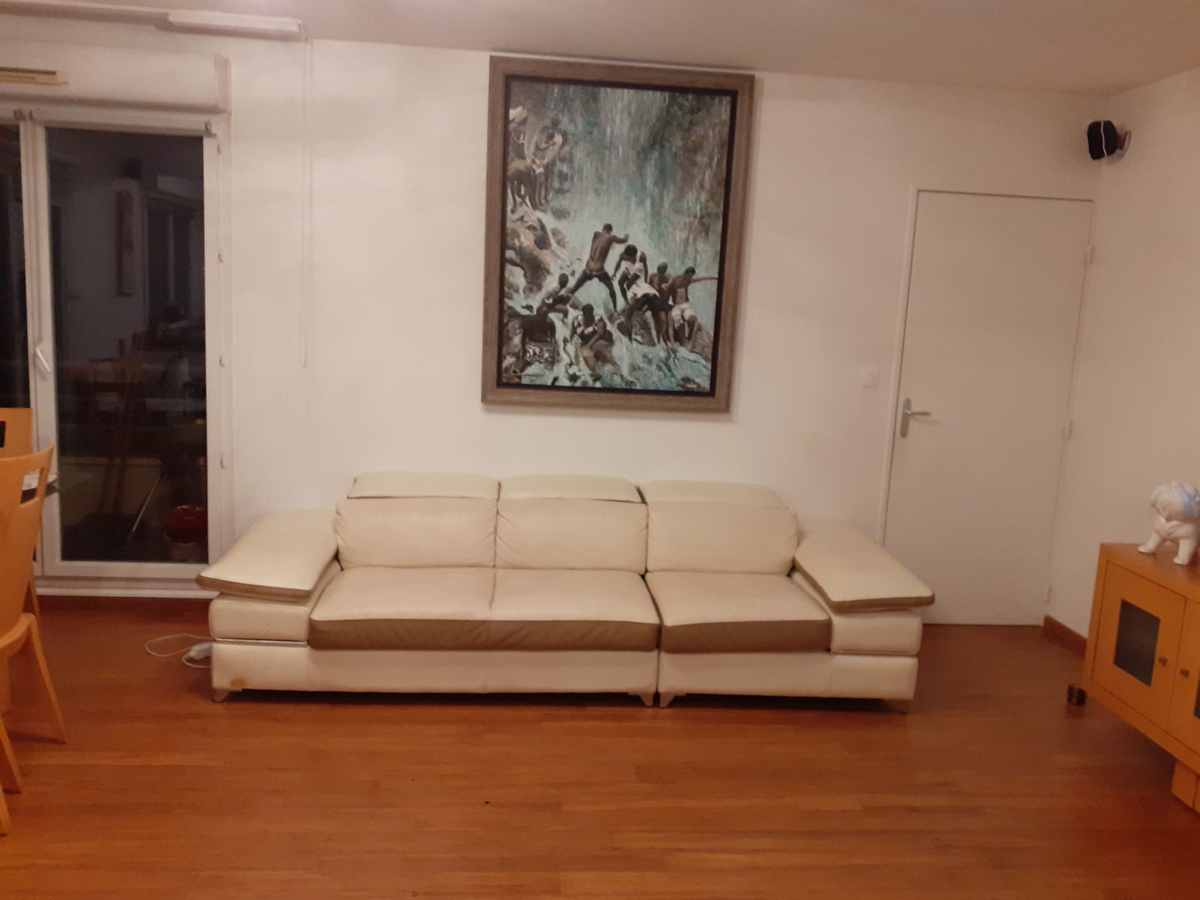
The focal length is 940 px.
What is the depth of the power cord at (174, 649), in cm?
380.5
